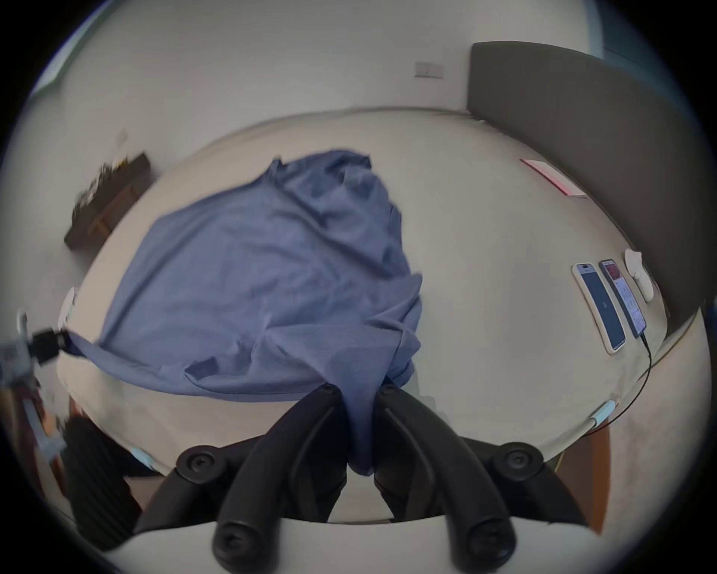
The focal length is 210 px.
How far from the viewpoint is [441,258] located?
0.824ft

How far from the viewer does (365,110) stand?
0.865m

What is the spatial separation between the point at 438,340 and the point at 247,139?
3.786 feet

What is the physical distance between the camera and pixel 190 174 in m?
0.644

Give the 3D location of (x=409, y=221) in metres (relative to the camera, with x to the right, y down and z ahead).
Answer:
(0.075, -0.097, 0.295)

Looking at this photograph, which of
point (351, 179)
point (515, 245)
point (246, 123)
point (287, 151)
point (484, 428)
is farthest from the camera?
point (246, 123)

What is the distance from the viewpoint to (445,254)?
0.835ft

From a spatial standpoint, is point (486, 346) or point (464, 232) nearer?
point (486, 346)

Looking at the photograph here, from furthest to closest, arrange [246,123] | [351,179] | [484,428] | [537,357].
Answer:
1. [246,123]
2. [351,179]
3. [537,357]
4. [484,428]

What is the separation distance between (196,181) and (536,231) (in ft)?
3.159

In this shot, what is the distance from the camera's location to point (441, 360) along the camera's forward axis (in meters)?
0.183

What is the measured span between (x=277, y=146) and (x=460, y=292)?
2.428 feet

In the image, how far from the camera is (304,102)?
2.938 feet

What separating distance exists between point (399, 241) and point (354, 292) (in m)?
0.101

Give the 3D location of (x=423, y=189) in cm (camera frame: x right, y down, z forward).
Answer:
(11.8, -17.7, 34.6)

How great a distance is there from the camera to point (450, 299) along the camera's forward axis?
21.8 centimetres

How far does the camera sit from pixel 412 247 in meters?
0.264

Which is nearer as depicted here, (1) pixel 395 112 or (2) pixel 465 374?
(2) pixel 465 374

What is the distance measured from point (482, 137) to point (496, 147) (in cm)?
11.4

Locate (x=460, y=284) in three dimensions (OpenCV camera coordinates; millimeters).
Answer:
(118, -3, 227)

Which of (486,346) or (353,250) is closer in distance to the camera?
(486,346)

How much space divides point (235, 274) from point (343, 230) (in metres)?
0.154

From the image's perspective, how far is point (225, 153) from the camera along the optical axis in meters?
0.698
